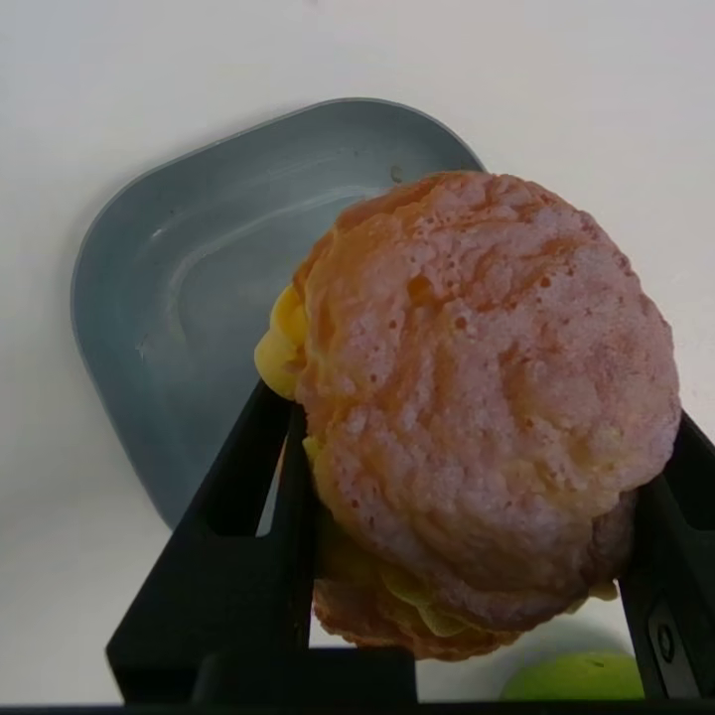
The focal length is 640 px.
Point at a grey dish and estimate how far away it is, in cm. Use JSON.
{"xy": [201, 236], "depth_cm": 21.1}
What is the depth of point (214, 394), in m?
0.216
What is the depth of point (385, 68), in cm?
22.2
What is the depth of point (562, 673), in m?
0.219
